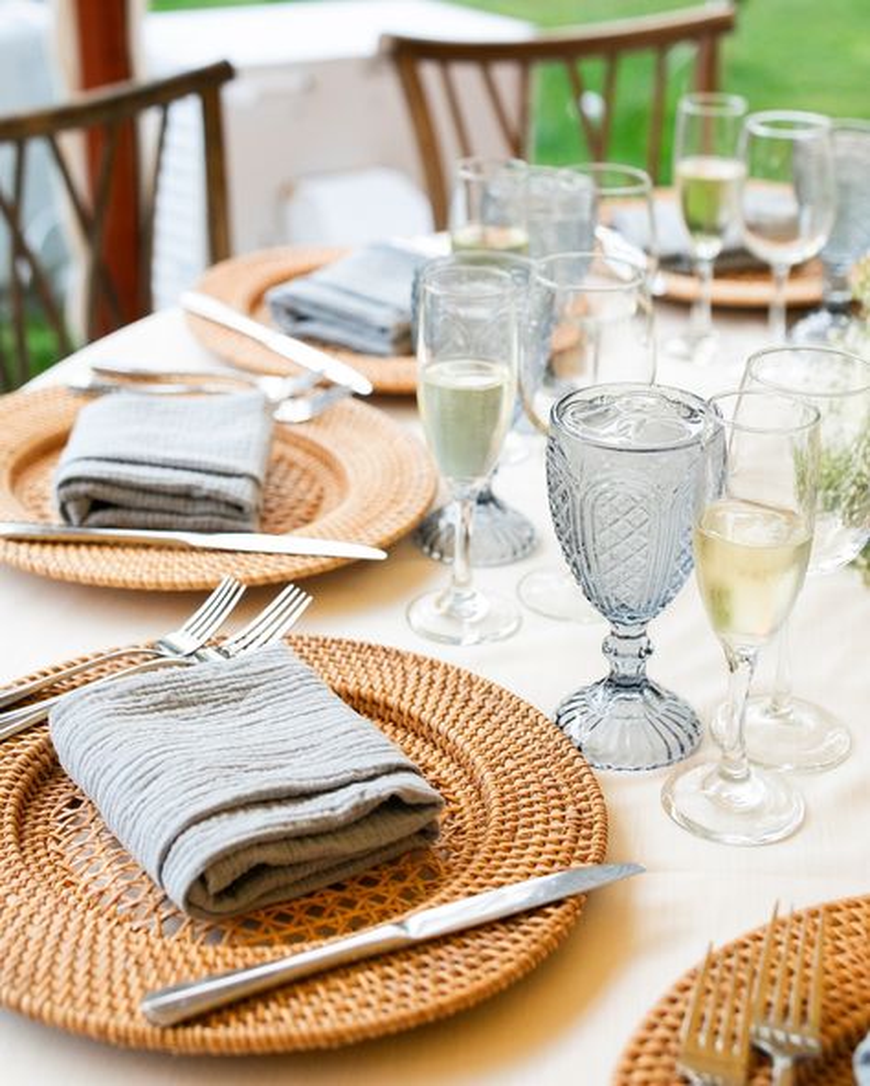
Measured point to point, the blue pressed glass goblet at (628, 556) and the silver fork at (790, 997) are 0.249 metres apart.
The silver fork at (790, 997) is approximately 0.025 metres in width.
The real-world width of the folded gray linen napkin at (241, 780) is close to 0.120 metres.
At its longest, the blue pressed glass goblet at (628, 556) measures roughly 0.179 metres.
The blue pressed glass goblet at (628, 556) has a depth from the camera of 1.131 metres.
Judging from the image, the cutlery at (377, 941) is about 0.207 metres long.
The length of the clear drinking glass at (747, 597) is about 0.199 metres.
